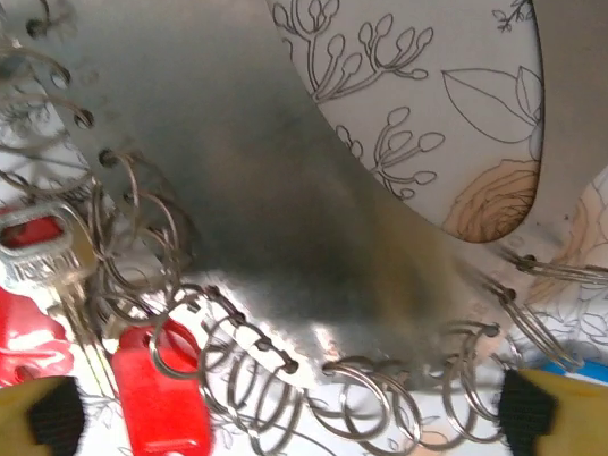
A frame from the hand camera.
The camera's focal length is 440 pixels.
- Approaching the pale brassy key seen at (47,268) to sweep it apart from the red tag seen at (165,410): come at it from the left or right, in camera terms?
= right
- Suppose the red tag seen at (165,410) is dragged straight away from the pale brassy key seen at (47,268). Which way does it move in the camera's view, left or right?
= right
